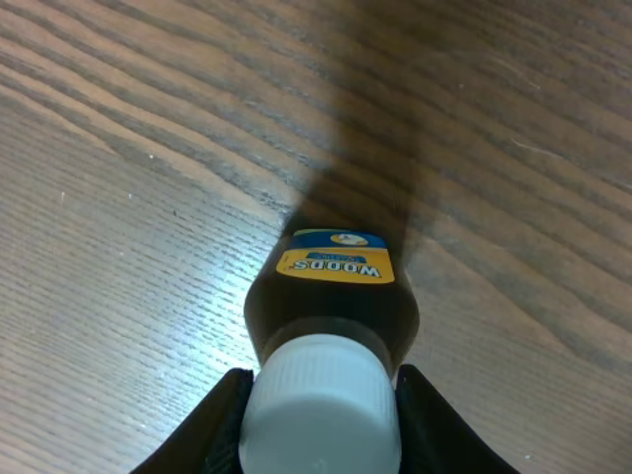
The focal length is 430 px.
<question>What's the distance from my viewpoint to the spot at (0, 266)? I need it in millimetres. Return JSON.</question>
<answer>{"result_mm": 195}</answer>
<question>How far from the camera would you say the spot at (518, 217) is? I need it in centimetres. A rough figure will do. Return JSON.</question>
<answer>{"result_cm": 17}</answer>
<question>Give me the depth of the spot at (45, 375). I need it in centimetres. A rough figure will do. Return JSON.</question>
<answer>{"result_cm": 21}</answer>
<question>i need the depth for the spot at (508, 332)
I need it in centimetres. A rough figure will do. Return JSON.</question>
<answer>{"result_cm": 19}</answer>
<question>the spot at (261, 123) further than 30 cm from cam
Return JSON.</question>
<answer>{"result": false}</answer>
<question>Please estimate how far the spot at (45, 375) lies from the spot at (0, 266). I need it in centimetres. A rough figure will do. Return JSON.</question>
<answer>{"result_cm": 6}</answer>
